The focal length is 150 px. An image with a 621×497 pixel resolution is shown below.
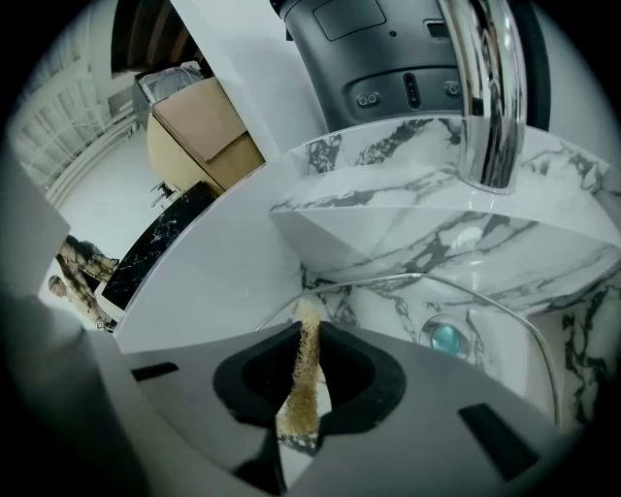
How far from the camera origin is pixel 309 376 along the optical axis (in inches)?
3.44

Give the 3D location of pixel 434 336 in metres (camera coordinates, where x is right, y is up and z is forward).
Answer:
(0.130, -0.092, 0.115)

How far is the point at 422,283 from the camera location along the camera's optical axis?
123mm

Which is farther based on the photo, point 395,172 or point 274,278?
point 274,278

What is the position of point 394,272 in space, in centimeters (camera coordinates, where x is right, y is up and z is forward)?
(8.0, -2.2, 13.1)

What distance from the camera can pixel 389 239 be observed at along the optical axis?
0.344 feet

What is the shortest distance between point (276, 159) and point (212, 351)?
0.18 metres

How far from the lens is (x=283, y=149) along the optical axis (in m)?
0.45

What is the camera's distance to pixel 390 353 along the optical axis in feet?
0.19

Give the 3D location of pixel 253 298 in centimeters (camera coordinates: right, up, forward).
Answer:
(-6.4, -5.4, 15.1)

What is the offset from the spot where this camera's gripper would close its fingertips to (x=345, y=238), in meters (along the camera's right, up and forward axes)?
(0.037, 0.063, 0.021)

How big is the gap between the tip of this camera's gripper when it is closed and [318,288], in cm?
11.0

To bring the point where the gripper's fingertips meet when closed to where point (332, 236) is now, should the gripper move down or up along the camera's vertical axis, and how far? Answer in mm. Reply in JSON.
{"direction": "up", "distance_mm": 65}

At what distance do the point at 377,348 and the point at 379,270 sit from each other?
0.295 feet

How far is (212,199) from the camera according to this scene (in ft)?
1.51

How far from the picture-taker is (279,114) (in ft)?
1.33

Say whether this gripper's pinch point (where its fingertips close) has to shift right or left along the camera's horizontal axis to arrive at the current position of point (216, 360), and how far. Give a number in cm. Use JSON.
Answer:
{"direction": "left", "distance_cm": 3.6}

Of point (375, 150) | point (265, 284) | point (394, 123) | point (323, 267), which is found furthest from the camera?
point (323, 267)

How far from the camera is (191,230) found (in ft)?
0.31

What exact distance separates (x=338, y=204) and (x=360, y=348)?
0.10 meters

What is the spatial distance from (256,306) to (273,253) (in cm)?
6.3

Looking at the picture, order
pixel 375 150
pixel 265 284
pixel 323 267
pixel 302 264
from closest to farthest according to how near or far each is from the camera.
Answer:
pixel 375 150 < pixel 265 284 < pixel 323 267 < pixel 302 264

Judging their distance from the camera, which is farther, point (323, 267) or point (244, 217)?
point (323, 267)

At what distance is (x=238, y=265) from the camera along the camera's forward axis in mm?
132

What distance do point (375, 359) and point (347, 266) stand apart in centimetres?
11.2

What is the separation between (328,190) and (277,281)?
0.396 feet

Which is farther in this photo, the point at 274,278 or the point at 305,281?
the point at 305,281
